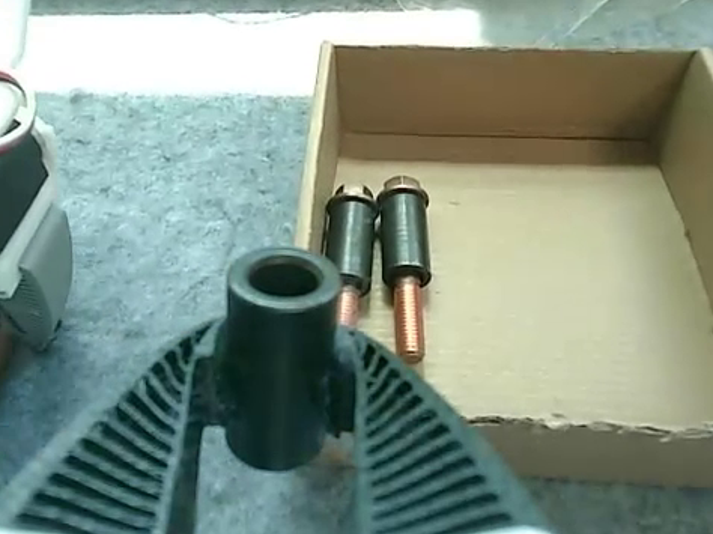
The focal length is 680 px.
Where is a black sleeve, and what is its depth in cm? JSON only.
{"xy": [276, 345], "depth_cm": 10.1}
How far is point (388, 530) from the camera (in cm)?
7.8
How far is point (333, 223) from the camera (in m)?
0.257
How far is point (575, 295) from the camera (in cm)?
25.0
